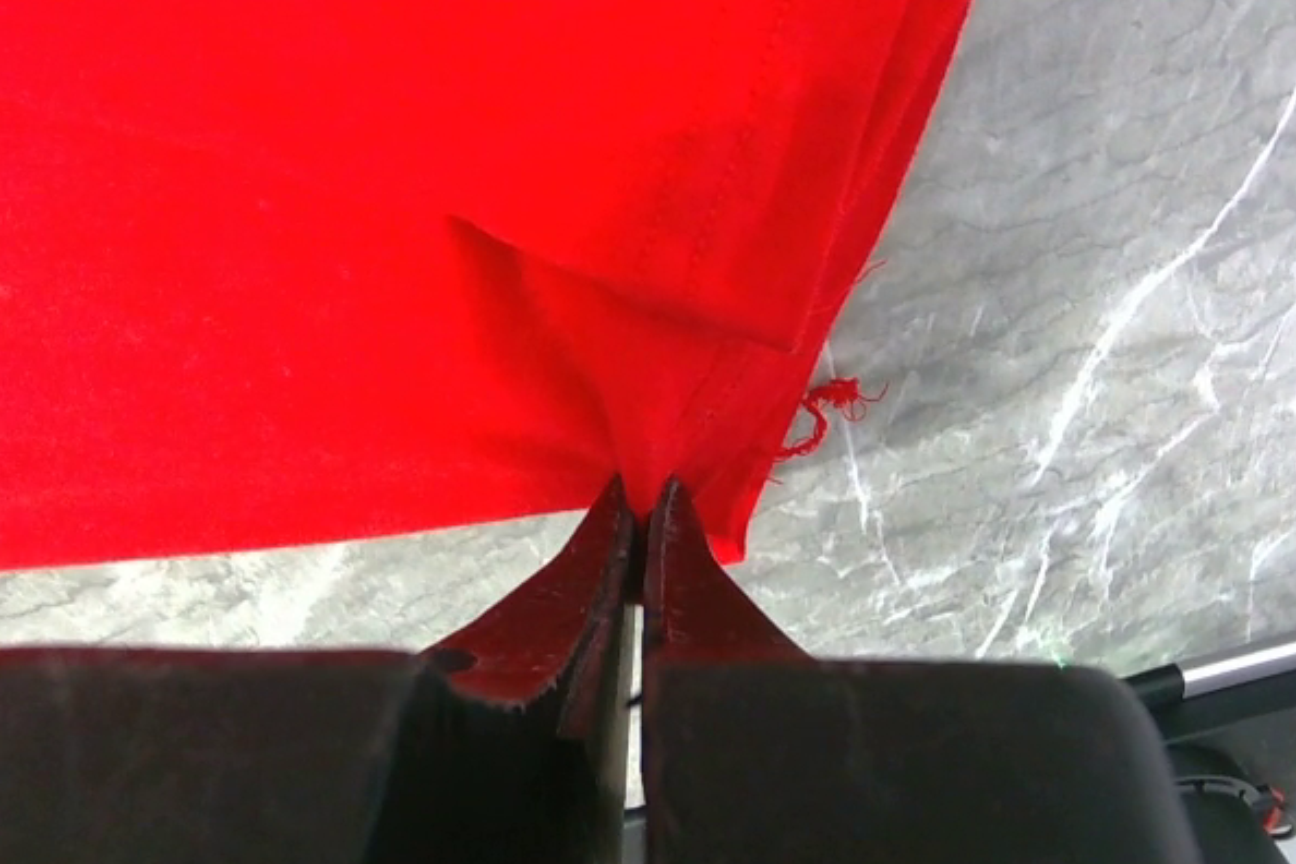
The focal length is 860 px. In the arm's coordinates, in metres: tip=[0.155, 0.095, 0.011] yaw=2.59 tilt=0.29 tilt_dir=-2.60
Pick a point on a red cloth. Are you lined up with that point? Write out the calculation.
Red cloth: at (396, 206)
Where the gripper would land: (644, 485)
Offset right in the picture: about -0.033 m
Offset up in the picture: about 0.054 m
Picture right, in the arm's axes = (cos(yaw), sin(yaw)) = (cos(2.59), sin(2.59)) = (-0.852, 0.524)
Picture up, in the arm's axes = (-sin(yaw), cos(yaw)) = (-0.524, -0.852)
Move = offset right * picture right + offset up * picture up = -0.033 * (-0.852, 0.524) + 0.054 * (-0.524, -0.852) = (0.000, -0.063) m
New position = tip + move = (0.155, 0.095) + (0.000, -0.063) = (0.155, 0.032) m
Distance to move = sqrt(0.000^2 + (-0.063)^2) = 0.063 m
Lined up (within 0.02 m)? 0.063 >= 0.02, so no
